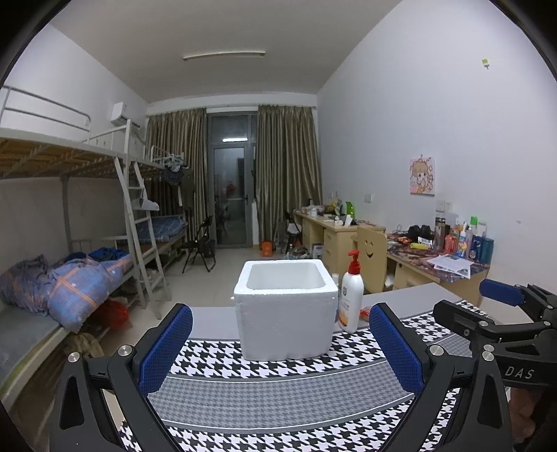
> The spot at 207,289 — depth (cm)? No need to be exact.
~233 centimeters
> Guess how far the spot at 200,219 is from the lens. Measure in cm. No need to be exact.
~369 centimeters
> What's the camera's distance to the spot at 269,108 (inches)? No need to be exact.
~136 inches
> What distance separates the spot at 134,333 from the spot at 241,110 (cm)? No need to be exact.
~390 centimeters
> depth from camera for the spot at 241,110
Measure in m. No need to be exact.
~3.47 meters
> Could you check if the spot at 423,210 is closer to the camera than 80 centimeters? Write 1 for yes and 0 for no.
0
